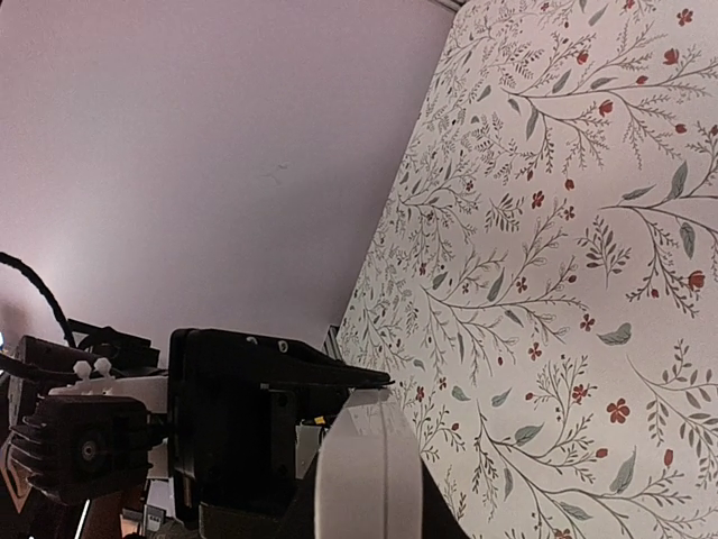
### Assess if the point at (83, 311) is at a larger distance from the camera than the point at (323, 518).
yes

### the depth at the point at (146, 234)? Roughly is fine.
around 67cm

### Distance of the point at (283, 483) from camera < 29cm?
yes

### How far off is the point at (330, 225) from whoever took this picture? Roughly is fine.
around 75cm

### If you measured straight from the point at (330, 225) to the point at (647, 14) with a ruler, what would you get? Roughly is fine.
around 63cm

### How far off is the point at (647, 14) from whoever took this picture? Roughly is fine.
around 21cm

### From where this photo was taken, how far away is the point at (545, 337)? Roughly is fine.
around 27cm

